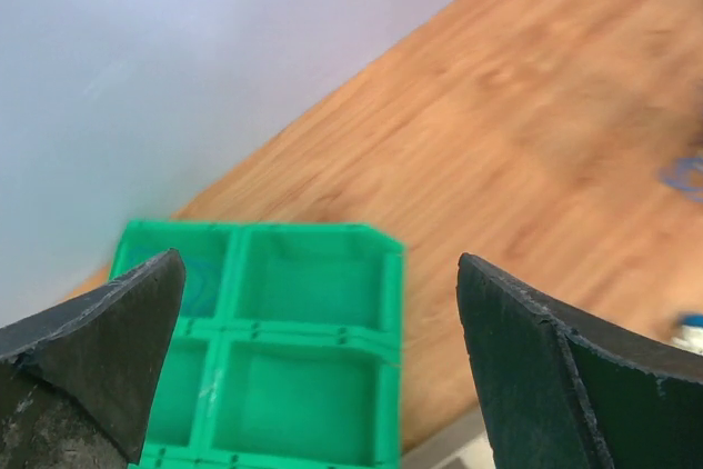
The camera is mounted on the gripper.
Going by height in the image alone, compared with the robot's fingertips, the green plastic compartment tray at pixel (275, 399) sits lower.
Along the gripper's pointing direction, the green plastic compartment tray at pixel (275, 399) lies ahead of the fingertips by 85 mm.
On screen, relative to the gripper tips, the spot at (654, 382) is lower.
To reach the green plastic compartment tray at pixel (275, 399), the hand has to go left.
